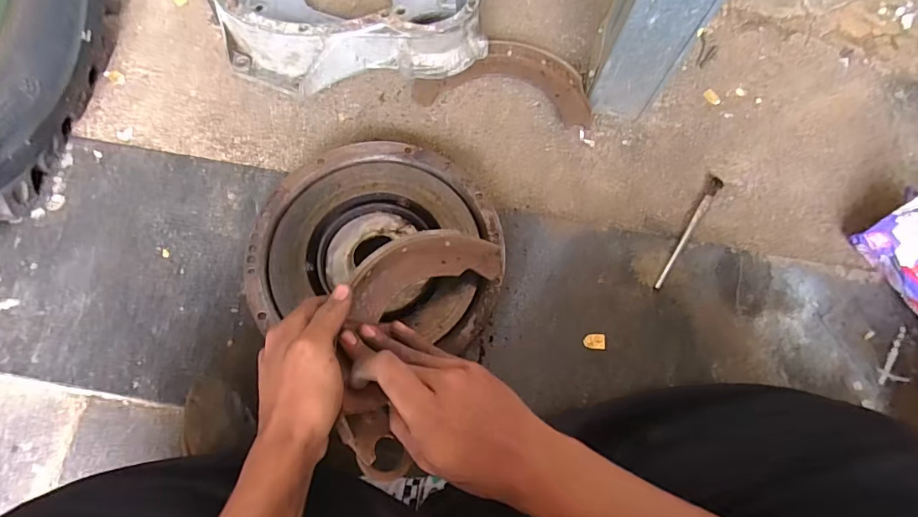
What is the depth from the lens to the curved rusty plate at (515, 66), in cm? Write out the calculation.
Opposite edges: (414, 80), (591, 108)
Real size parallel to the image plane ≈ 23.4 cm
Size in pixels = √((591 - 414)² + (108 - 80)²) = 179 px
Focal length ≈ 470 px
Depth = focal length × real size / size in pixels = 470 × 23.4 / 179 = 61.4 cm
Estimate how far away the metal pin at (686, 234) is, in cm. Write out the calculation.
Opposite edges: (716, 175), (660, 289)
Real size parallel to the image plane ≈ 15.2 cm
Size in pixels = √((716 - 660)² + (289 - 175)²) = 127 px
Depth = focal length × real size / size in pixels = 470 × 15.2 / 127 = 56.3 cm
